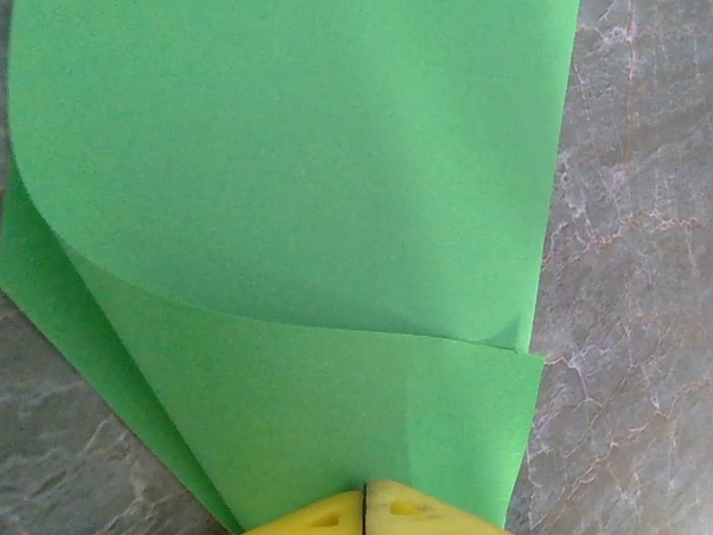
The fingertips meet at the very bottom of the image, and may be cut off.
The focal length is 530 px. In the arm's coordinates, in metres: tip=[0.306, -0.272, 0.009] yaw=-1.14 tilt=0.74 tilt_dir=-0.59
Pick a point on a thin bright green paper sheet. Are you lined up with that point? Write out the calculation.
Thin bright green paper sheet: at (274, 220)
Going straight down, the gripper lands at: (367, 507)
Offset right in the image ≈ -0.016 m
Offset up in the image ≈ 0.050 m
Image right, in the arm's axes = (cos(yaw), sin(yaw)) = (cos(-1.14), sin(-1.14)) = (0.418, -0.909)
Image up, in the arm's axes = (-sin(yaw), cos(yaw)) = (0.909, 0.418)
Move = offset right * image right + offset up * image up = -0.016 * (0.418, -0.909) + 0.050 * (0.909, 0.418) = (0.039, 0.035) m
Goal = tip + move = (0.306, -0.272) + (0.039, 0.035) = (0.345, -0.237) m
Distance to move = sqrt(0.039^2 + 0.035^2) = 0.052 m
Lined up (within 0.02 m)? 0.052 >= 0.02, so no
